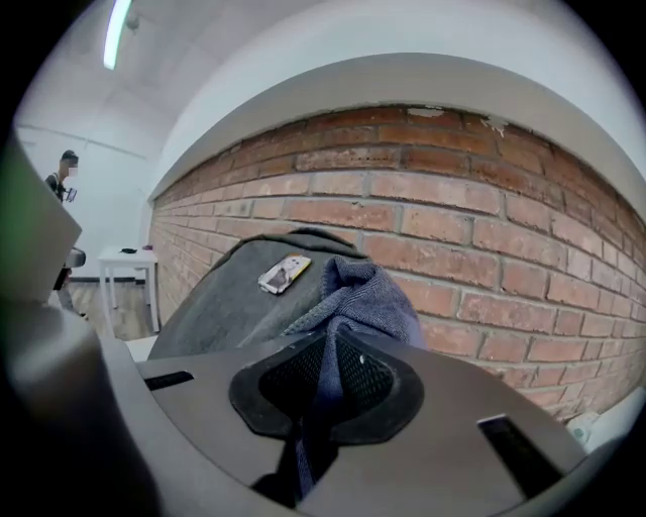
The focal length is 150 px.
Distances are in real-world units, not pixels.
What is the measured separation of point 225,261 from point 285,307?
0.550ft

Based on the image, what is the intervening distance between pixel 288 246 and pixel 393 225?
0.566ft

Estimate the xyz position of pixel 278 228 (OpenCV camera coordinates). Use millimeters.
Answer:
(-114, -64, 335)

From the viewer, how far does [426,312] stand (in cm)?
20.7

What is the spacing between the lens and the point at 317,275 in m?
0.182

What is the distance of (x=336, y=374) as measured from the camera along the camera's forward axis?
3.85 inches

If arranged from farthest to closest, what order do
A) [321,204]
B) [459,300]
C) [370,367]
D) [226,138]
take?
[226,138], [321,204], [459,300], [370,367]

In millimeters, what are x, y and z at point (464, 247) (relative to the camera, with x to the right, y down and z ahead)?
(208, -14, 188)

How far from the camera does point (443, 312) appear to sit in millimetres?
196

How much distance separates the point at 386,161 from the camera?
0.243 m

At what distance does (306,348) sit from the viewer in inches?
3.21

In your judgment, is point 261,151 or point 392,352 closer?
point 392,352

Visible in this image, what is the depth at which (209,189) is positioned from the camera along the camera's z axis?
0.519 meters

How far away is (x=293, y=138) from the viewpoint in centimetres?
33.5

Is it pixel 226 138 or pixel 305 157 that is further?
pixel 226 138

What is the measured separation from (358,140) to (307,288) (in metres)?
0.300

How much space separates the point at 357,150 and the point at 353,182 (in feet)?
0.234

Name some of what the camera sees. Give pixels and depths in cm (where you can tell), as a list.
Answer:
- backpack (217, 303): 15.8 cm
- cloth (365, 299)
